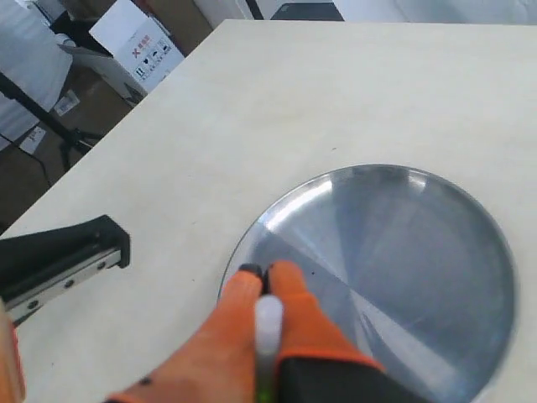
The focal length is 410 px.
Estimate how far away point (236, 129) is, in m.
0.610
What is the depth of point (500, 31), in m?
0.472
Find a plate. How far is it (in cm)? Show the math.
Position in the image: (419, 253)
Endpoints: (278, 201), (511, 331)
Size in the image = sqrt((511 - 278)^2 + (331 - 201)^2) = 267 px
Real size: about 23.8 cm
Distance from the camera = focal length * real size / size in the image = 410 * 23.8 / 267 = 36.5 cm
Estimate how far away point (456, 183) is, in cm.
37.9
